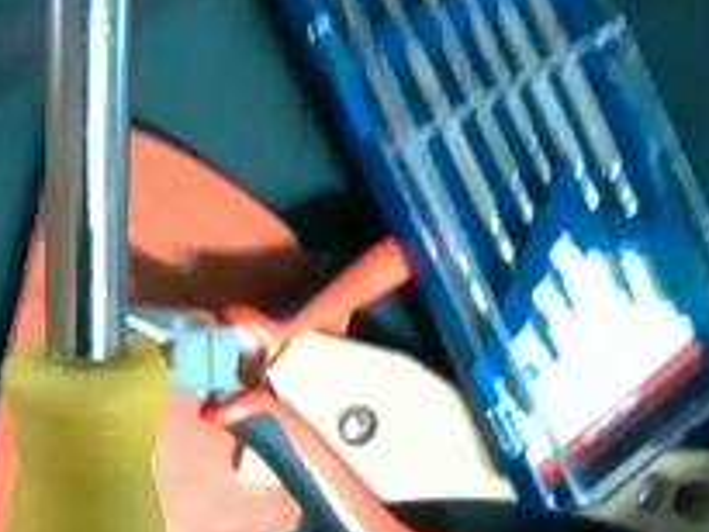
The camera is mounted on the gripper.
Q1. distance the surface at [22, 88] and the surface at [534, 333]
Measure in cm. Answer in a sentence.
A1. The straight-line distance between the surface at [22, 88] and the surface at [534, 333] is 12.0 cm.

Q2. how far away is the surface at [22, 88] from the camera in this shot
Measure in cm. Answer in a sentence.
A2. The z-distance from the camera to the surface at [22, 88] is 23.6 cm.

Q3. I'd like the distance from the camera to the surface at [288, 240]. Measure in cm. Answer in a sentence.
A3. Looking through the camera, the surface at [288, 240] is about 24.7 cm away.

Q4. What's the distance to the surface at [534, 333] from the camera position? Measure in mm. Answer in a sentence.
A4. From the lens, the surface at [534, 333] is about 252 mm away.

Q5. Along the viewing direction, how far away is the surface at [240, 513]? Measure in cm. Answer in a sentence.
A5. Measured from the camera, the surface at [240, 513] is 24.4 cm away.

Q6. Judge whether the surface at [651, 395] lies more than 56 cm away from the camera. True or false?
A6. false

